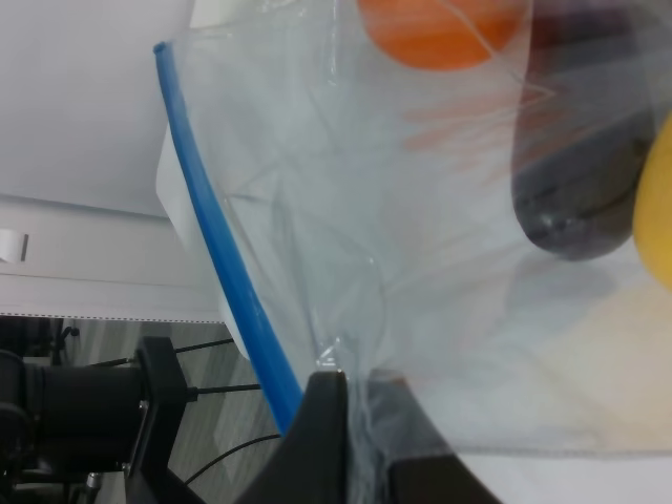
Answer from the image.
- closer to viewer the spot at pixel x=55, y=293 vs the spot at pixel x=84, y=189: The spot at pixel x=84, y=189.
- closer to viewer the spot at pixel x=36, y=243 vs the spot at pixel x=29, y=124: The spot at pixel x=29, y=124.
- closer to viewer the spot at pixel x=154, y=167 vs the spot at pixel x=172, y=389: The spot at pixel x=172, y=389.
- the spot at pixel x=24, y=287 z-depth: 149.7 cm.
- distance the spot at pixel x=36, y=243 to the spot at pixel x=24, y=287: 15.7 cm.
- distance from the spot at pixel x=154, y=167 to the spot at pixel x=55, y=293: 74.6 cm.
